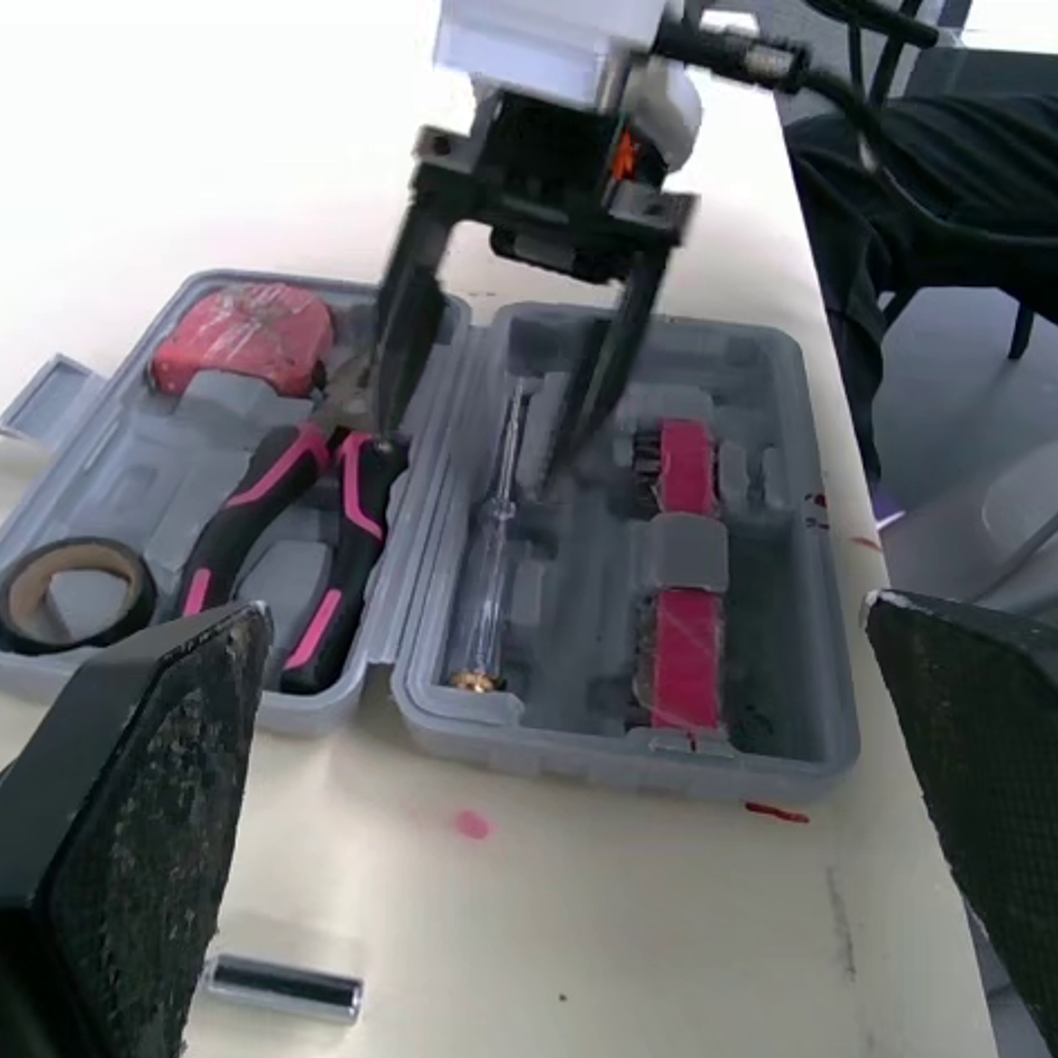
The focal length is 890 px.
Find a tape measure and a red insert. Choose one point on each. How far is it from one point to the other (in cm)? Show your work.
Tape measure: at (240, 339), depth ≈ 31.4 cm
Red insert: at (687, 660), depth ≈ 23.2 cm
Gap across the image ≈ 17.5 cm
Depth gap = 31.4 − 23.2 = 8.2 cm
Total distance = √(gap across the image² + depth gap²) = √(17.5² + 8.2²) = 19.3 cm
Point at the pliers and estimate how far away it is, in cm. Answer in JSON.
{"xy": [362, 512], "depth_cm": 26.0}
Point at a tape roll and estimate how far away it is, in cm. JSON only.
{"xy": [63, 635], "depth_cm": 22.8}
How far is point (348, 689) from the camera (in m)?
0.22
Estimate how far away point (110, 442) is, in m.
0.28
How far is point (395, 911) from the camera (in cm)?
19.9
